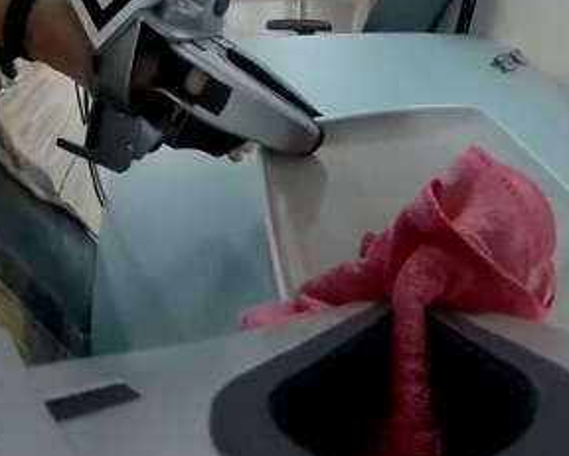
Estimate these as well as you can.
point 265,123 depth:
17.4 centimeters.
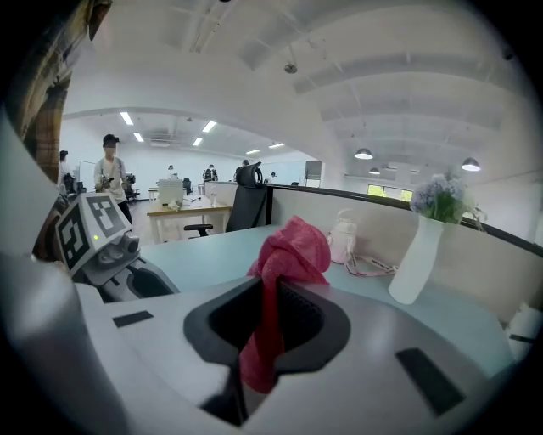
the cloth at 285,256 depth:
10.4 centimeters.
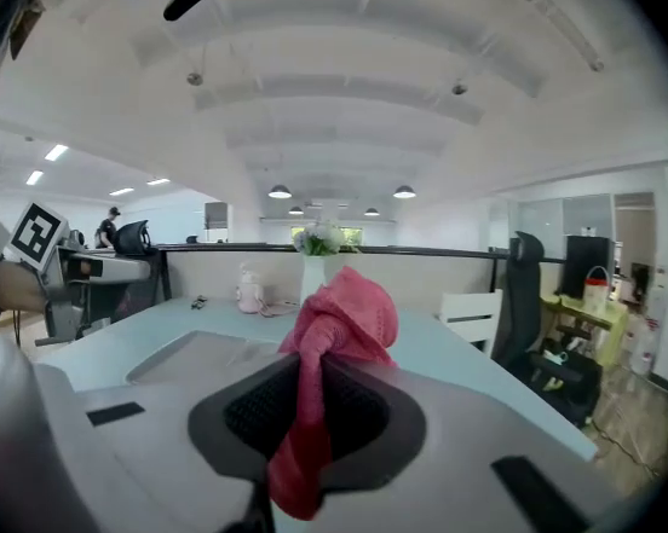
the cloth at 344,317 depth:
10.8 centimeters.
